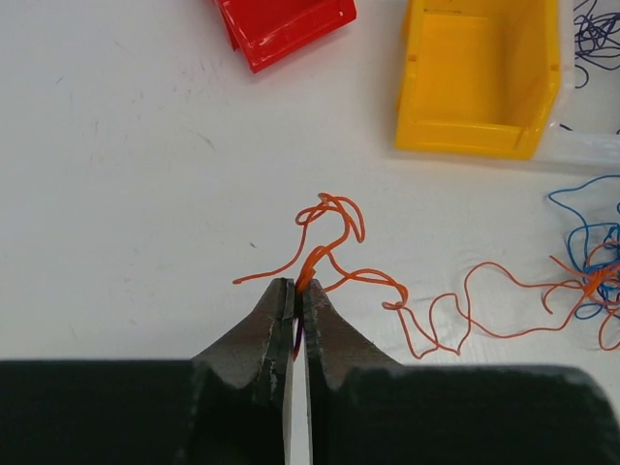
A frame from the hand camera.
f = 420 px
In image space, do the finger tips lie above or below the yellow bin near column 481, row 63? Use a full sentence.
The finger tips appear below the yellow bin near column 481, row 63 in the frame.
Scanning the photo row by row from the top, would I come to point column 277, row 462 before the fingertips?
No.
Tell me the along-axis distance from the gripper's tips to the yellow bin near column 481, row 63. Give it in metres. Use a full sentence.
For the fingertips to be even with the yellow bin near column 481, row 63, the arm must advance 0.322m.
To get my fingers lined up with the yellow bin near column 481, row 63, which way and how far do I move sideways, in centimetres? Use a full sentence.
To line the gripper up with the yellow bin near column 481, row 63, it needs to move 18.3cm right.
